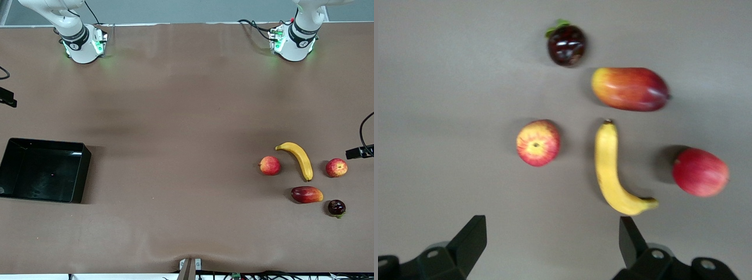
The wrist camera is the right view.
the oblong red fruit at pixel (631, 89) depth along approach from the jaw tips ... 17.9 cm.
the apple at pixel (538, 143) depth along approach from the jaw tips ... 19.5 cm.
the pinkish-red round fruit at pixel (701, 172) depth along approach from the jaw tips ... 18.4 cm.
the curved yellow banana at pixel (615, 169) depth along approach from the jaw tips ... 22.7 cm.
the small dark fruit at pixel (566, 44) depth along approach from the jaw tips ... 18.1 cm.
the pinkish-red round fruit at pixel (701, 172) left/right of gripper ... Right.
